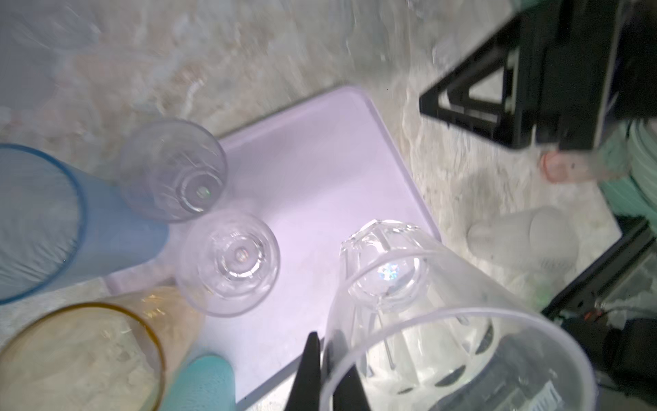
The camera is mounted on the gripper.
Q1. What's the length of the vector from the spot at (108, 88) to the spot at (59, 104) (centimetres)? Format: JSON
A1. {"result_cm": 5.1}

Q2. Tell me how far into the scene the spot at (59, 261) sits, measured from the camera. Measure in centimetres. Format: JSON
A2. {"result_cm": 13.0}

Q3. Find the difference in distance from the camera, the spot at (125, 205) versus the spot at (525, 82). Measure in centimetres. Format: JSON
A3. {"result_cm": 6.4}

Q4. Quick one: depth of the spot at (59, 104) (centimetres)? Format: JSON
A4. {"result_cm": 25.9}

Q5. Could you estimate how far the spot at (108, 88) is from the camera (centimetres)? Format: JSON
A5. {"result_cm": 27.2}

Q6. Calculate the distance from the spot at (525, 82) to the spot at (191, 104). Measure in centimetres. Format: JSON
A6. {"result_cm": 32.8}

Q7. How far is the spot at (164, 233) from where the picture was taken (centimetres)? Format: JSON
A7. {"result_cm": 25.6}

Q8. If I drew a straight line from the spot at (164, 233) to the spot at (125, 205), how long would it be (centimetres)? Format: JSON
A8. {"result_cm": 8.4}

